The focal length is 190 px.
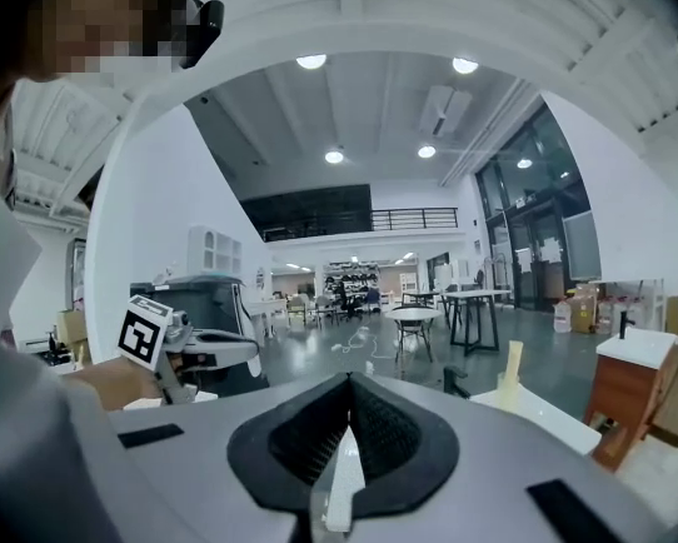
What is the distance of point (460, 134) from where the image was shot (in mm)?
4707

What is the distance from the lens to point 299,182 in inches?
273.36

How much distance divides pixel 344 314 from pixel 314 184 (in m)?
4.953

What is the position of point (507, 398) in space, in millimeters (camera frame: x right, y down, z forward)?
(593, 449, 438)

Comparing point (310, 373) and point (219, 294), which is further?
point (310, 373)

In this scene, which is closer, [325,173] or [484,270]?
[484,270]

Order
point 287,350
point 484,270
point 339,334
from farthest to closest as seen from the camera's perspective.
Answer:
1. point 484,270
2. point 339,334
3. point 287,350

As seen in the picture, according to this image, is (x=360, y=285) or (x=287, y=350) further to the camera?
(x=360, y=285)

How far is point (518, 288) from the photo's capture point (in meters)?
3.892

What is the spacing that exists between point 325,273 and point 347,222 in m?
2.238

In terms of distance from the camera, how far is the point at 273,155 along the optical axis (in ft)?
22.097

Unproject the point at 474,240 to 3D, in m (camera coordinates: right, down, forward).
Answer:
(4.644, -1.105, 5.553)

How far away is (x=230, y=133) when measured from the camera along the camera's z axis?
5.166 meters

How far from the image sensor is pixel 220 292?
45.11 inches

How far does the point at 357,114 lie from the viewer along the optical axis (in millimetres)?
4938

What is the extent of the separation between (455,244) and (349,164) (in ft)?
17.355

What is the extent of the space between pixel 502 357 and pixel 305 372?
2324 millimetres

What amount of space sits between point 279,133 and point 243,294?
668.6 cm

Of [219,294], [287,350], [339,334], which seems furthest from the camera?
[339,334]

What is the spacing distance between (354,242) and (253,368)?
18.505 ft

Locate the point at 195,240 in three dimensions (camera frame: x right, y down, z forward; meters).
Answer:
(-2.036, -0.450, 2.340)

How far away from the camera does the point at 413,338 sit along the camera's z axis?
9.567 ft

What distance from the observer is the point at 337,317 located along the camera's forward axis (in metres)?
5.710
